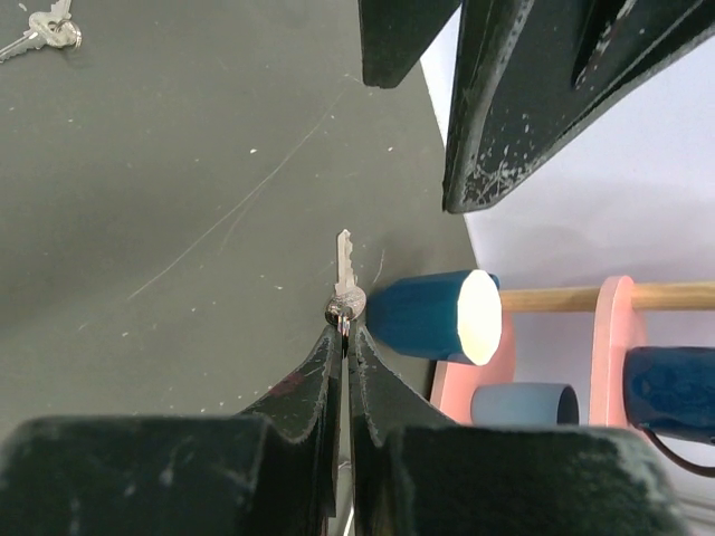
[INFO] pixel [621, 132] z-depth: 49.0 cm.
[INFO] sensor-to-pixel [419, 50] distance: 15.4 cm.
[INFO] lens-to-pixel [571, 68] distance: 8.2 cm.
